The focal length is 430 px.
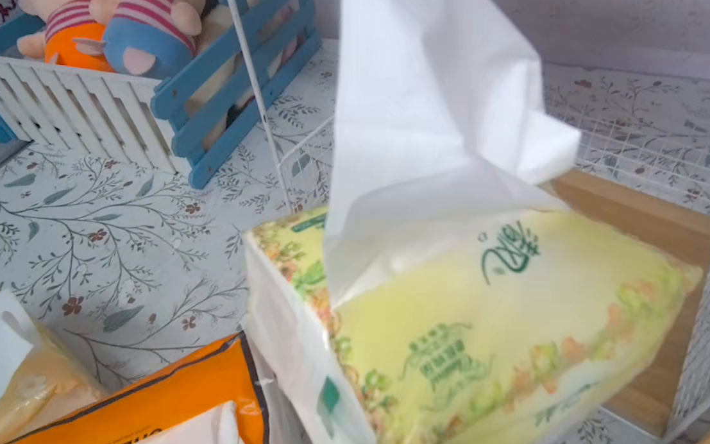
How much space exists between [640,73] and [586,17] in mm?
93

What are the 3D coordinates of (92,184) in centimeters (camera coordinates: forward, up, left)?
(49.0, 3.6, 28.3)

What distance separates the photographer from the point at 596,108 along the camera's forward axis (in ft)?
1.53

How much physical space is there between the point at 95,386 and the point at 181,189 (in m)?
0.22

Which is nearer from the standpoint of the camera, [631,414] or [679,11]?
[631,414]

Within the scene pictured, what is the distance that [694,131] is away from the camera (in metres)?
0.42

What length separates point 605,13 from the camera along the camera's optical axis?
1.694 feet

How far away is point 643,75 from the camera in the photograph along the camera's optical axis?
19.33 inches

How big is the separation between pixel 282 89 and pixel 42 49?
10.15 inches

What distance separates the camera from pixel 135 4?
44.3 cm

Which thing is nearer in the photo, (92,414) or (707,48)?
(92,414)

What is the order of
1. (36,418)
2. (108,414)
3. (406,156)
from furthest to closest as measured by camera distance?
(36,418) → (108,414) → (406,156)

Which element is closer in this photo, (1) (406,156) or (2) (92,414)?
(1) (406,156)

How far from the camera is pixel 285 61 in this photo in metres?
0.58

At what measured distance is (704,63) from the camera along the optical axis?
50.0 cm

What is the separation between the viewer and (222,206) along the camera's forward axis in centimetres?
44.2

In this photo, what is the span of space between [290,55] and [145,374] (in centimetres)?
41.0

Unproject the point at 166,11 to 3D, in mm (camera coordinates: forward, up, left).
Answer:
(451, 193, 185)

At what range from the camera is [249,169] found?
1.565ft

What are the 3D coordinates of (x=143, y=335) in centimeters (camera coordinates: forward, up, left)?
(35.1, -8.5, 16.7)

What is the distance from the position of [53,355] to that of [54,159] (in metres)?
0.33

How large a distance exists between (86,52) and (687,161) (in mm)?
606

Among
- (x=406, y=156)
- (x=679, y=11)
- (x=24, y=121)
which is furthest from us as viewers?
(x=24, y=121)
